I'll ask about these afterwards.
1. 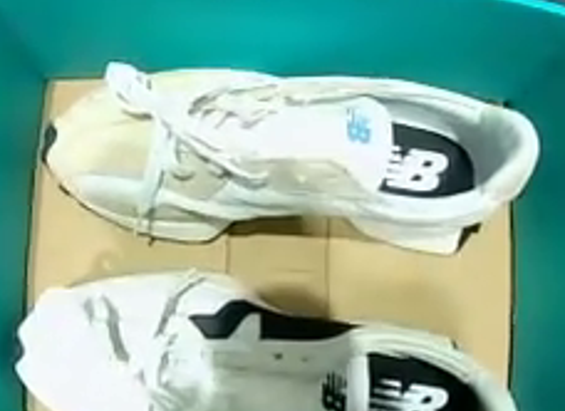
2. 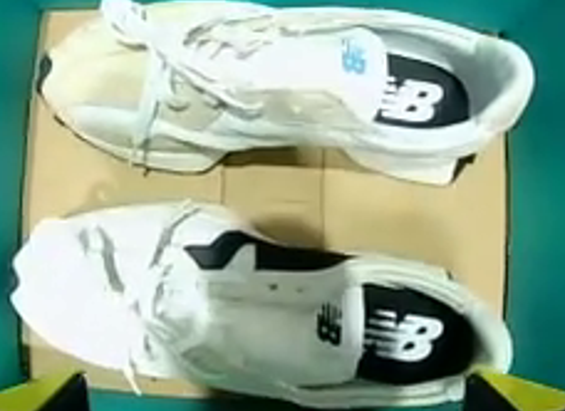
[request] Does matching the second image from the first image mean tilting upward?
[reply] no
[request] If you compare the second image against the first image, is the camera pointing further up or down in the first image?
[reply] up
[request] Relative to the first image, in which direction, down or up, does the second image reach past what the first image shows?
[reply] down
